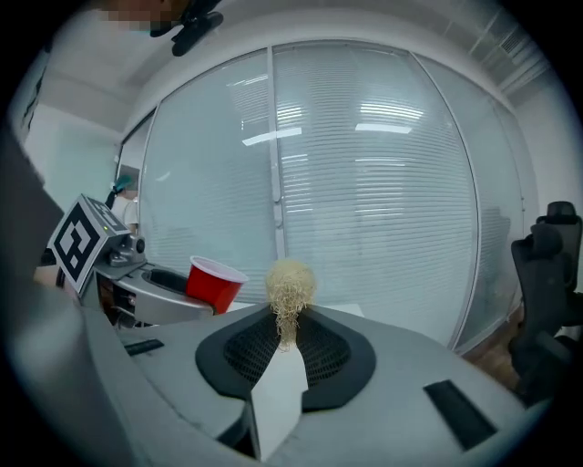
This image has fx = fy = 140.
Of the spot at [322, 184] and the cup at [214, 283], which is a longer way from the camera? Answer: the spot at [322, 184]
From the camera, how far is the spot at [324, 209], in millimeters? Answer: 504 millimeters
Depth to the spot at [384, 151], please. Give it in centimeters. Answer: 45.1 centimeters
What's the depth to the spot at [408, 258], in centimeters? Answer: 46.0 centimeters
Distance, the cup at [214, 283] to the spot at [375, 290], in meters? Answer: 0.590 meters
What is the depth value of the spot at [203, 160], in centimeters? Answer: 58.0 centimeters
